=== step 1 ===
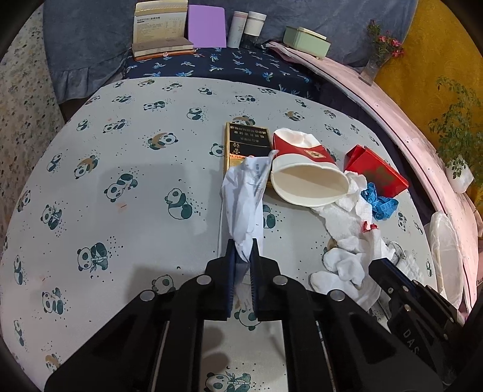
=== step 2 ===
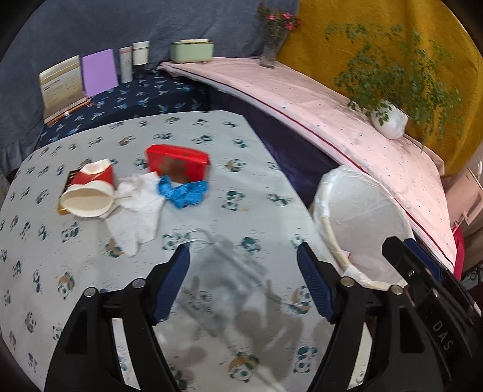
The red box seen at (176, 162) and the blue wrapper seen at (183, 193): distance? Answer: 4.4 centimeters
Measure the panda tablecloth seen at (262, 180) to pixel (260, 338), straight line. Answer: 22.7 centimeters
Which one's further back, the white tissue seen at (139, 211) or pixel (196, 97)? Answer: pixel (196, 97)
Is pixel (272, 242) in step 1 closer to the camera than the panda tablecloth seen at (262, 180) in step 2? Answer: yes
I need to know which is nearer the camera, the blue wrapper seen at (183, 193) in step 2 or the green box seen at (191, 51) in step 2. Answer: the blue wrapper
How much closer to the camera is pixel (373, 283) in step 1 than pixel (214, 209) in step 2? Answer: 11.7 centimeters
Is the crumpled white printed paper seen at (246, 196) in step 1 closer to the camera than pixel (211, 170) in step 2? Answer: yes
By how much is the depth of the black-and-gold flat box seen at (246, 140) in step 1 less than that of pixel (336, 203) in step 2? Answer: 18.9 centimeters
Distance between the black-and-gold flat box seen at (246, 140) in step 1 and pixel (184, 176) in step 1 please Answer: 8.3 centimeters
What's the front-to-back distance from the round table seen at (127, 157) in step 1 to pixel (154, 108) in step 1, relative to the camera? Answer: 5.8 centimeters
